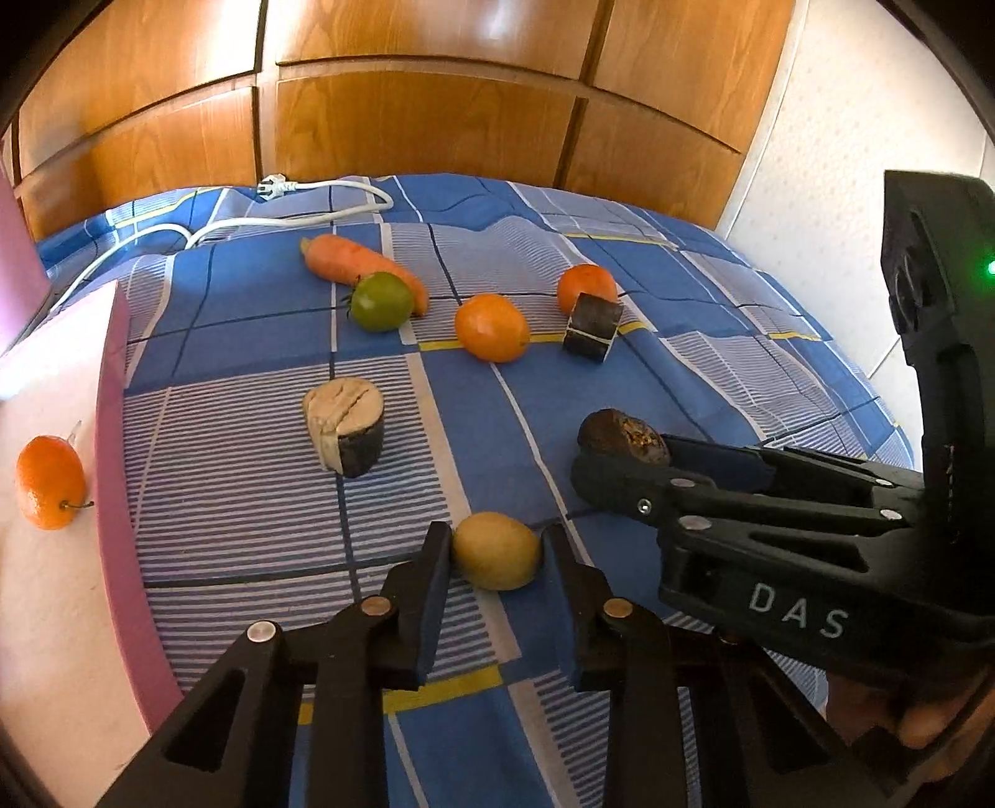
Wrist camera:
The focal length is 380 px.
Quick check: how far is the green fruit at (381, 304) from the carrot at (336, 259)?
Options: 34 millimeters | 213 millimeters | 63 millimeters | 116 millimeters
63 millimeters
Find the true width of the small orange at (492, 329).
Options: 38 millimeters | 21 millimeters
38 millimeters
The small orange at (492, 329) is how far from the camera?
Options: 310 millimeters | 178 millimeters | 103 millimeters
178 millimeters
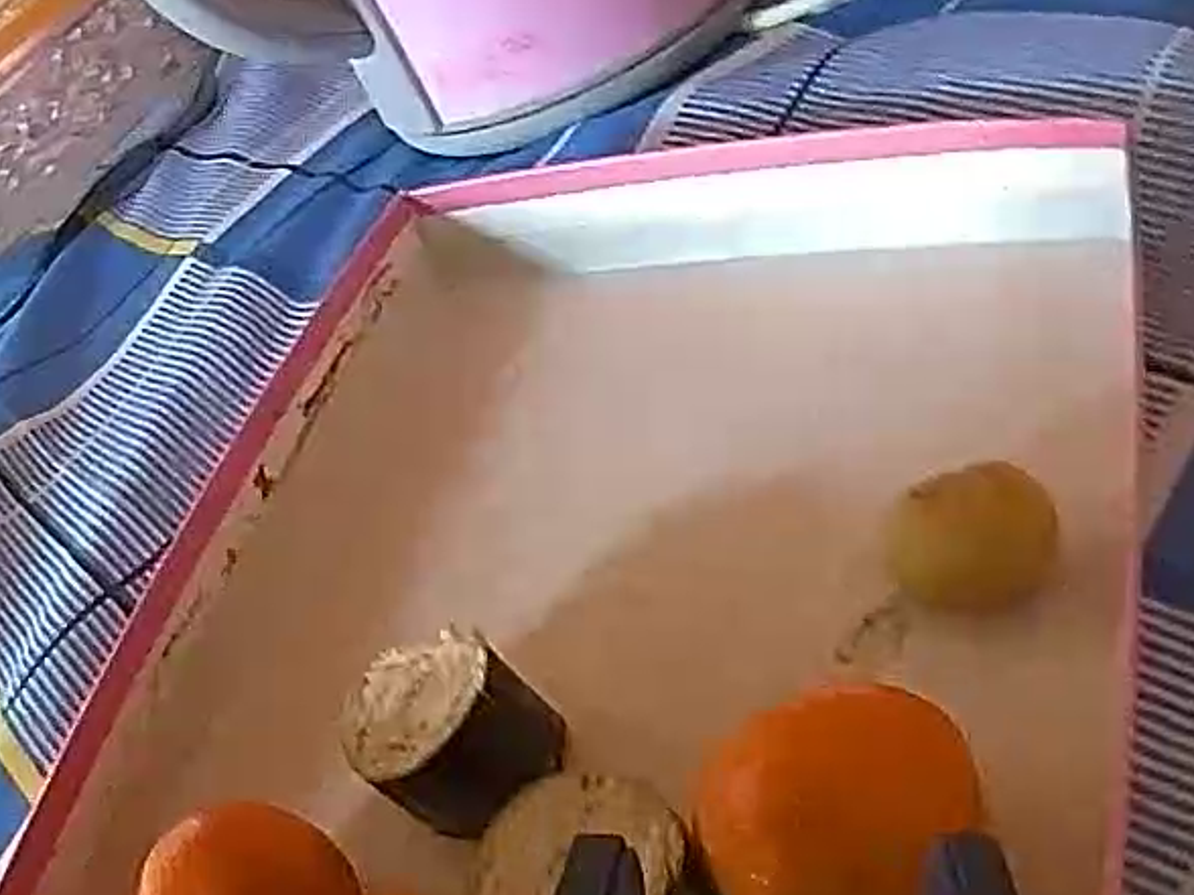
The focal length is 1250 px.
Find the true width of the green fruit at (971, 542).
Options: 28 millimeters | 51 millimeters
28 millimeters
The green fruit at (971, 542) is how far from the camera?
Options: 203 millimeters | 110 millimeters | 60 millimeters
203 millimeters
